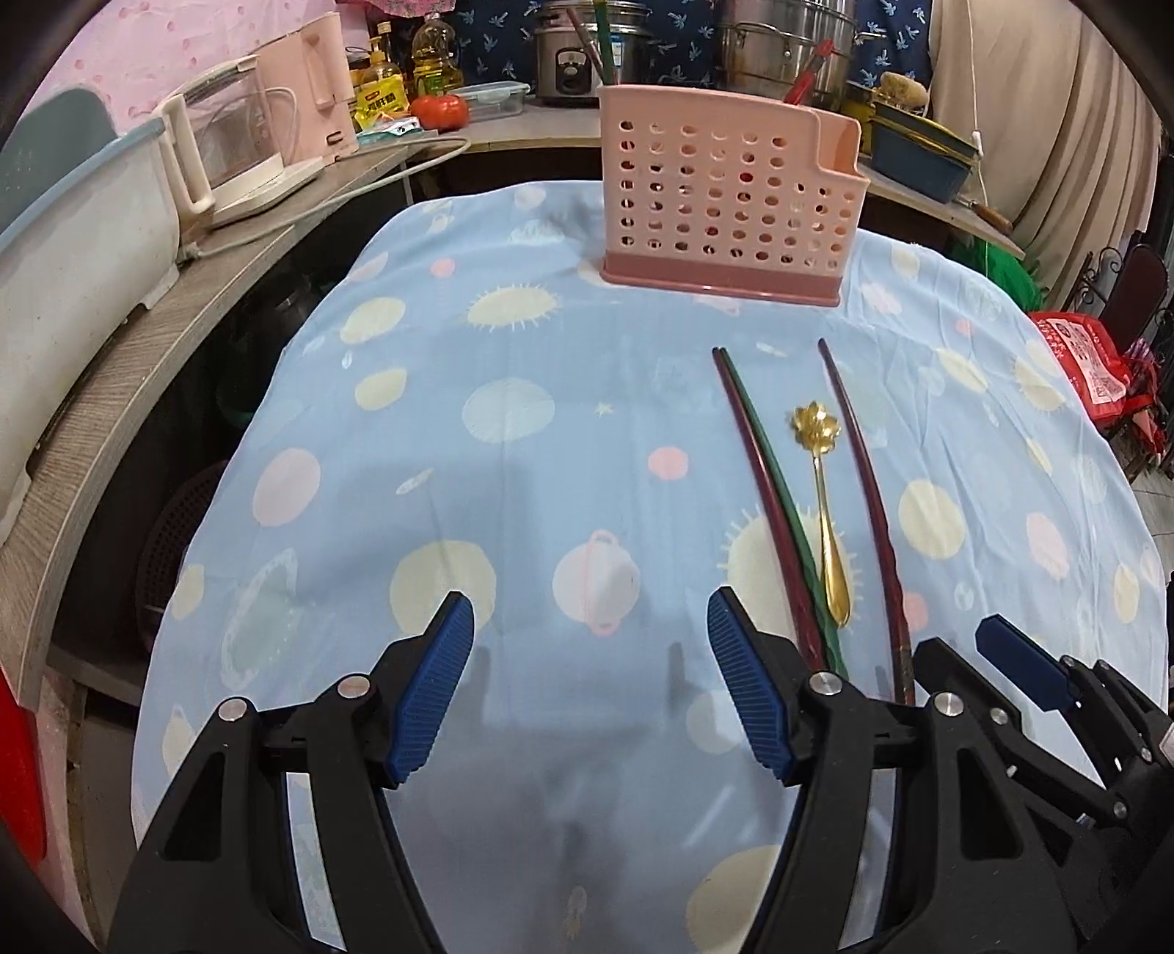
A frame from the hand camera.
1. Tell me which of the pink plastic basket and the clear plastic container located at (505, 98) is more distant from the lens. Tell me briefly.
It would be the clear plastic container.
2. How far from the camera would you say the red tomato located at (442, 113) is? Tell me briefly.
The depth is 22.0 inches.
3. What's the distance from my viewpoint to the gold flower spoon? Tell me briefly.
About 8.3 inches from the camera.
